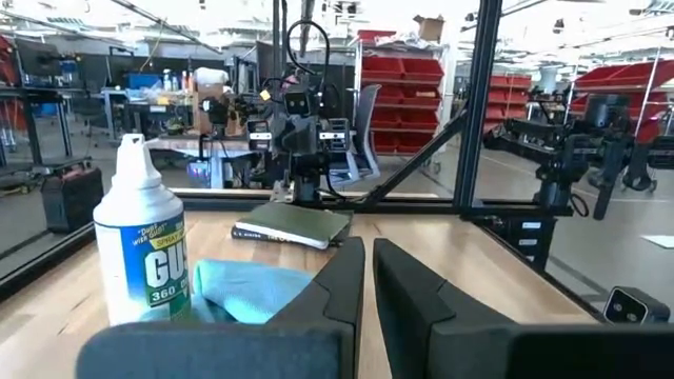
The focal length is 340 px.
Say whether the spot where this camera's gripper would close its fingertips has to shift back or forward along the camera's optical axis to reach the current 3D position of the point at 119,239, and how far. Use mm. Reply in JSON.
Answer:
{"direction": "forward", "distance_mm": 153}

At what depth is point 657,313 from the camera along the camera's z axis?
361 millimetres

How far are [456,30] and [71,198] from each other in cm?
424.2

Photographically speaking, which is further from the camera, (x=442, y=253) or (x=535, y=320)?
(x=442, y=253)

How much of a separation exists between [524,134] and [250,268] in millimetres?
790

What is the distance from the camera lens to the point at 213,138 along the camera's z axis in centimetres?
212.9

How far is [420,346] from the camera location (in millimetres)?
62

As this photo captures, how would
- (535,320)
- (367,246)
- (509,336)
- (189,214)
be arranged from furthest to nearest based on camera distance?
(189,214), (535,320), (367,246), (509,336)

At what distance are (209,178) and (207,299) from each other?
2066 millimetres

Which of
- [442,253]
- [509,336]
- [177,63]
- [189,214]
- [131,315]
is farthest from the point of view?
[177,63]

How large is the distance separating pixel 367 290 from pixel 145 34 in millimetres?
4961

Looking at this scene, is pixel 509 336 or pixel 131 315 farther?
pixel 131 315

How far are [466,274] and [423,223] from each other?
8.42 inches

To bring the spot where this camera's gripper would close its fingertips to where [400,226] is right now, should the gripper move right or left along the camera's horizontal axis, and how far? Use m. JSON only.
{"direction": "right", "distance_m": 0.115}

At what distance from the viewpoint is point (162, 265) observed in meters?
0.282

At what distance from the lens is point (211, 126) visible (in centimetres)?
233.0

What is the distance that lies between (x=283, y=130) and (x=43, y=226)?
2.716 metres

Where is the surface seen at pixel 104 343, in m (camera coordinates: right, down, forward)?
(-0.025, 0.016, 0.036)

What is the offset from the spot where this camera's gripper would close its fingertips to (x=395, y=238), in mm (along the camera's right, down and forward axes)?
(95, 68, 536)

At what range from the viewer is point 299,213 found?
2.261 ft

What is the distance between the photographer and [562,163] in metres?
0.758

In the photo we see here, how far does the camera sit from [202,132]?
2.288 meters

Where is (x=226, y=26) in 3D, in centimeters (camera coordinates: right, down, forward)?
(-134.5, -197.6, 403.8)

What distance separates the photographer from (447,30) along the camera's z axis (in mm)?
4110

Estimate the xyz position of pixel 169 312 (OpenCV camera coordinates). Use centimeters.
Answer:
(-14.8, 10.4, 29.4)

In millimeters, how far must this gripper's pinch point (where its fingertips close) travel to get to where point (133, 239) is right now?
231
